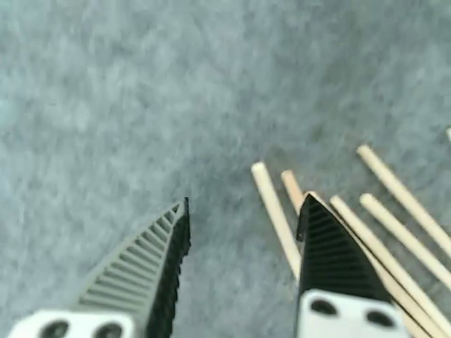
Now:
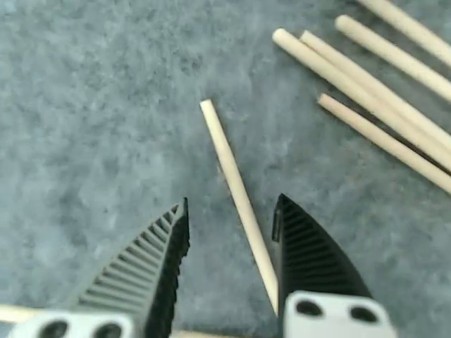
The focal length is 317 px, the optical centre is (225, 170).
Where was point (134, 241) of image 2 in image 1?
on the gripper
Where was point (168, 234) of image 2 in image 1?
on the gripper
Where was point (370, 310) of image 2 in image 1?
on the gripper
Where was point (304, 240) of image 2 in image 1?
on the gripper
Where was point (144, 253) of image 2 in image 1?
on the gripper
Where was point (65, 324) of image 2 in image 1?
on the gripper
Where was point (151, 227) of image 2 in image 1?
on the gripper
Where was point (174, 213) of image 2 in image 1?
on the gripper
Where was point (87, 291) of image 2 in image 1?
on the gripper
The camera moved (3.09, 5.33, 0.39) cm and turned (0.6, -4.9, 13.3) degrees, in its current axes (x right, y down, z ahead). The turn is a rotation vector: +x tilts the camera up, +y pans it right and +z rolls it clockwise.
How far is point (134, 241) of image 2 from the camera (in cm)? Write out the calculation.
In image 1: it moves with the camera, so can't triangulate
Estimated depth ~ 10.3 cm
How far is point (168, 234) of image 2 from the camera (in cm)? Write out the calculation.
In image 1: it moves with the camera, so can't triangulate
Estimated depth ~ 10.8 cm
